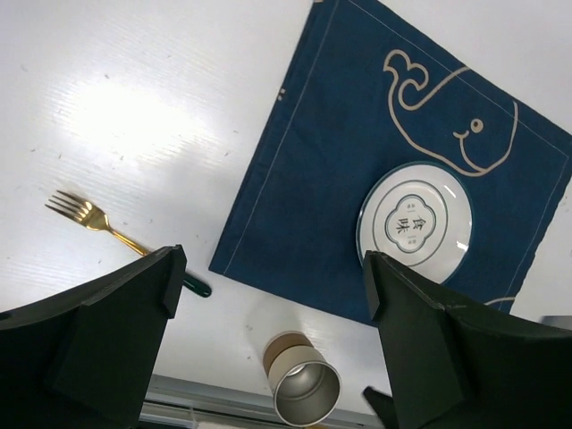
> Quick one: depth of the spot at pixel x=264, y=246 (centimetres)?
around 41.6 centimetres
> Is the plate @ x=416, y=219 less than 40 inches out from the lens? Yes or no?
yes
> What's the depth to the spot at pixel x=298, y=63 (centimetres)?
around 39.5 centimetres
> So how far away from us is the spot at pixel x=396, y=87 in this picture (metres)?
around 0.432 metres
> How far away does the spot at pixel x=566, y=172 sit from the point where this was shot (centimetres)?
around 53.2 centimetres
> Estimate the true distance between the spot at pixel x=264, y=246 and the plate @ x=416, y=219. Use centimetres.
around 20.9 centimetres
